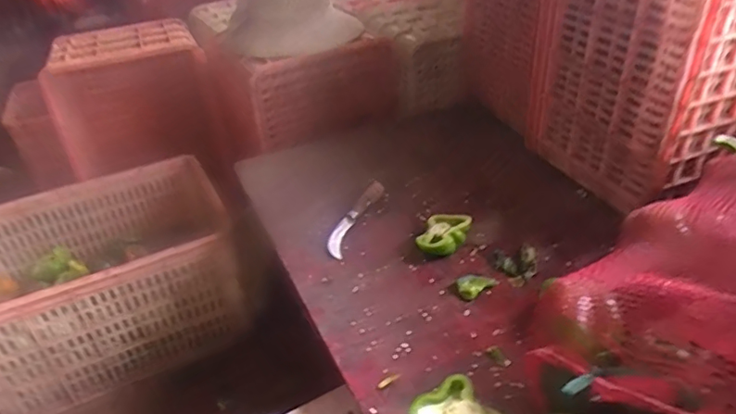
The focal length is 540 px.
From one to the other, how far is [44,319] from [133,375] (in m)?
0.26

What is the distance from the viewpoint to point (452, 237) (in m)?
0.81

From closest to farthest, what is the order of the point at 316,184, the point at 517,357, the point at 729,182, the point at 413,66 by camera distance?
1. the point at 729,182
2. the point at 517,357
3. the point at 316,184
4. the point at 413,66

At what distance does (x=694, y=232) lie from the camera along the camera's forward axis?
50.1 cm

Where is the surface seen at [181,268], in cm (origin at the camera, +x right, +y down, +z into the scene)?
(-39.4, 12.9, 111.8)

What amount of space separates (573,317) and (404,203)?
50.0 cm

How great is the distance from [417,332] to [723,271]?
0.35 meters

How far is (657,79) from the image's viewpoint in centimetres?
76.4

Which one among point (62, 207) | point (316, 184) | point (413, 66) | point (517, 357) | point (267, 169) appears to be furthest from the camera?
point (62, 207)

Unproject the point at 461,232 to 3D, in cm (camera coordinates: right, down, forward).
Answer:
(14.3, 3.9, 82.5)

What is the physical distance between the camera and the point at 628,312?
0.48m

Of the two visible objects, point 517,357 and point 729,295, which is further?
point 517,357

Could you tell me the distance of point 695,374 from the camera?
1.450 ft

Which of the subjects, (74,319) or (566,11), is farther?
(74,319)

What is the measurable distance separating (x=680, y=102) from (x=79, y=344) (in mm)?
1212

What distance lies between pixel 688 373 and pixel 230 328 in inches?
38.55

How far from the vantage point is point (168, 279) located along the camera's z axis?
3.711 feet

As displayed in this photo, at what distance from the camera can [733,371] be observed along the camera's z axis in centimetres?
43.0

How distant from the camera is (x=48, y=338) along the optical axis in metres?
1.12

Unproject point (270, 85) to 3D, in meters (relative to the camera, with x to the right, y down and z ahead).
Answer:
(-0.276, -0.343, 1.513)

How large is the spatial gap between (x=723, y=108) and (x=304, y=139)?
1.03 m

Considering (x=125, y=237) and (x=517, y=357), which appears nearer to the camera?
(x=517, y=357)

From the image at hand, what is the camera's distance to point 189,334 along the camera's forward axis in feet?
4.02
